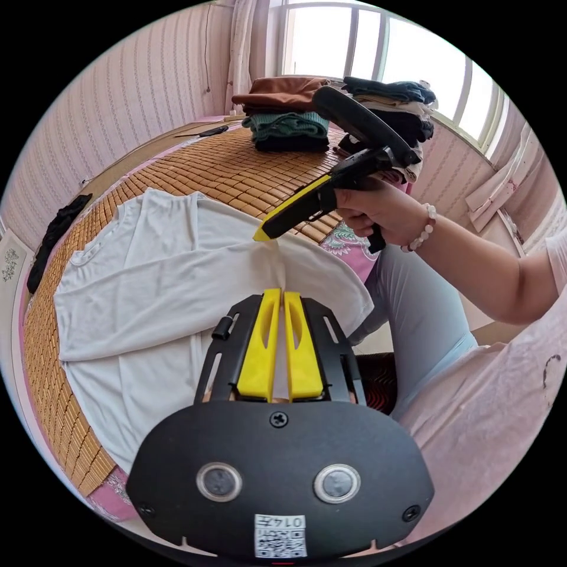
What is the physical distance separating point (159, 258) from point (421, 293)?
1.641ft

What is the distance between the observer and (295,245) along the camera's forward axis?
24.3 cm

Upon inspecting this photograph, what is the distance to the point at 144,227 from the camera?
10.43 inches

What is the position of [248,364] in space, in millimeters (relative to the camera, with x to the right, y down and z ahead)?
(-17, 34, 69)

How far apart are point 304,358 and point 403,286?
0.353 m

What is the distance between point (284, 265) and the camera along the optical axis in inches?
8.88

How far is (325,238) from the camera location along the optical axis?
27.4 centimetres

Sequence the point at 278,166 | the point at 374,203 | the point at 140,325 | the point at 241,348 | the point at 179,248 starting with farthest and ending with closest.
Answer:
1. the point at 278,166
2. the point at 179,248
3. the point at 140,325
4. the point at 374,203
5. the point at 241,348

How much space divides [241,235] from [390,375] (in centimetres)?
49.8

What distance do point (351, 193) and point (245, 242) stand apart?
0.161 metres

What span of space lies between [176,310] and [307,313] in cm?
17.9

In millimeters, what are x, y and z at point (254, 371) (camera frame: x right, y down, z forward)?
(-14, 36, 67)

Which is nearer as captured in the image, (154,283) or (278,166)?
(154,283)

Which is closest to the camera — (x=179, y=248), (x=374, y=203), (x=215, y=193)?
(x=374, y=203)

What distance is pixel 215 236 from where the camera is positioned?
244mm

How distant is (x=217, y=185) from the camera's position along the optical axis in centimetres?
33.9

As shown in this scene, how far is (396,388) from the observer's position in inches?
13.24

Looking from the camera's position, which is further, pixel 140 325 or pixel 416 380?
pixel 416 380

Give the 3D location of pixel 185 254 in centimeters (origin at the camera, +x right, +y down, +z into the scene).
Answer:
(-15.6, -5.4, 22.4)

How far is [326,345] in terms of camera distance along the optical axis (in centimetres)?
7.9

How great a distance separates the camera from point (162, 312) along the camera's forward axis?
0.184 meters

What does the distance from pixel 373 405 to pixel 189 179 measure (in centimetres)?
81.0

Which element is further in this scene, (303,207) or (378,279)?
(378,279)
